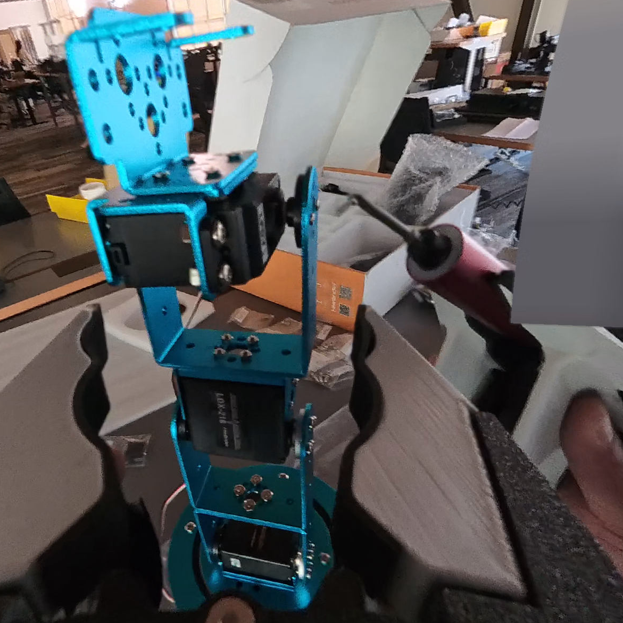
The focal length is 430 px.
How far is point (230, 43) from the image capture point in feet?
1.50

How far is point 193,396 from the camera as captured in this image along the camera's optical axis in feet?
0.52

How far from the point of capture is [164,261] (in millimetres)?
102

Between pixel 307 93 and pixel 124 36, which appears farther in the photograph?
pixel 307 93

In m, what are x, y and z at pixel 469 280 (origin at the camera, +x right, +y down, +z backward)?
(0.049, -0.010, -0.152)

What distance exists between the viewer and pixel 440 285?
153 millimetres

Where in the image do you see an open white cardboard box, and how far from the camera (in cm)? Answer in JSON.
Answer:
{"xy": [322, 67], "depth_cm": 63.8}

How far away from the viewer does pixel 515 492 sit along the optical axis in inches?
3.04

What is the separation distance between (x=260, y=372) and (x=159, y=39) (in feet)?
0.33

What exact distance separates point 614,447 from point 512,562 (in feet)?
0.45

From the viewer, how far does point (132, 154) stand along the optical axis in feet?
0.34

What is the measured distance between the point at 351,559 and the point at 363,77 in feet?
2.57

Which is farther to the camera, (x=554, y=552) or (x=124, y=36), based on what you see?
(x=124, y=36)

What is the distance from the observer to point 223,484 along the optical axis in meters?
0.21

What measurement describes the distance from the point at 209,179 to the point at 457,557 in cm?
9.1

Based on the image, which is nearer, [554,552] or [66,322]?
[554,552]

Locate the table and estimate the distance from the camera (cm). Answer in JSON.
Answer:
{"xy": [36, 244], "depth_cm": 145.4}

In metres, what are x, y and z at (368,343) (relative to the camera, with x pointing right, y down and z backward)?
(0.014, 0.009, -0.123)

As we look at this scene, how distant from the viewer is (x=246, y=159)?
0.394 ft
